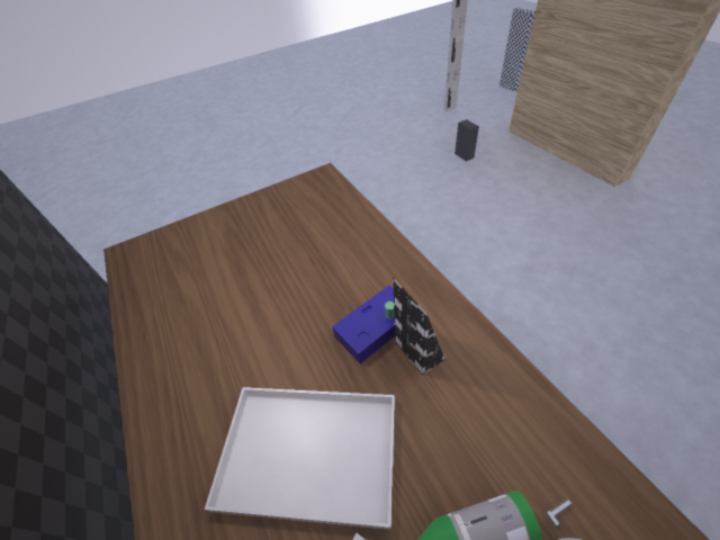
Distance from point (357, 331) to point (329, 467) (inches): 8.6 inches
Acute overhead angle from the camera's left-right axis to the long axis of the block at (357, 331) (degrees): 40°
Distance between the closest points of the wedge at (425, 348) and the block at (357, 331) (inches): 0.3 inches
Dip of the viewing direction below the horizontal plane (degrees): 48°
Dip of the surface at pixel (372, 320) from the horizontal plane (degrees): 0°
